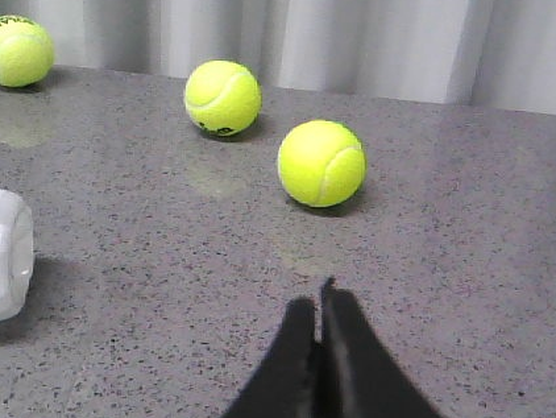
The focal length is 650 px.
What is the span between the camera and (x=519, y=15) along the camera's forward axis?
2.234 ft

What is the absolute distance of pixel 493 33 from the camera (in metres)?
0.697

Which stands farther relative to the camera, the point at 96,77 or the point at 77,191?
the point at 96,77

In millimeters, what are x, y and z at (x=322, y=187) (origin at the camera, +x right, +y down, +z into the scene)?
(32, -15, 469)

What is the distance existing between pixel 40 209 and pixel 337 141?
0.214 m

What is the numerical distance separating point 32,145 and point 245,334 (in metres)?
0.272

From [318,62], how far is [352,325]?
62.1cm

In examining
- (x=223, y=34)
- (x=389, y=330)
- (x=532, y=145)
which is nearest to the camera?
(x=389, y=330)

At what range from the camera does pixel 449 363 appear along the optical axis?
37.2cm

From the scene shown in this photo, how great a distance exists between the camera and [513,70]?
71.3 cm

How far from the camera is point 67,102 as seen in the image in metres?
0.617

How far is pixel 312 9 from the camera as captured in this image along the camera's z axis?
26.09 inches

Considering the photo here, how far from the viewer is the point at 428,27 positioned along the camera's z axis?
676mm

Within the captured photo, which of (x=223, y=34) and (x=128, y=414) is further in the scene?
(x=223, y=34)

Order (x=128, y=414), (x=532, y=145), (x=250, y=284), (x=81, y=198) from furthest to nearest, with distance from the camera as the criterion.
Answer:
(x=532, y=145)
(x=81, y=198)
(x=250, y=284)
(x=128, y=414)

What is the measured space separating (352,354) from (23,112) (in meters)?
0.561

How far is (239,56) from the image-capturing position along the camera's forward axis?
2.323 ft

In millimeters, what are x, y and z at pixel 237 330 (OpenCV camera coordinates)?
(-23, 69, 379)

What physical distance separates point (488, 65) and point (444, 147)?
6.31 inches

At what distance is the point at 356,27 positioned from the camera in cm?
68.9

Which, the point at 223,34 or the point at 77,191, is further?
the point at 223,34

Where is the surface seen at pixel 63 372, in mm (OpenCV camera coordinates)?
(-108, 82, 343)

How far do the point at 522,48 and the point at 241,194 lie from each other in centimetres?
39.3
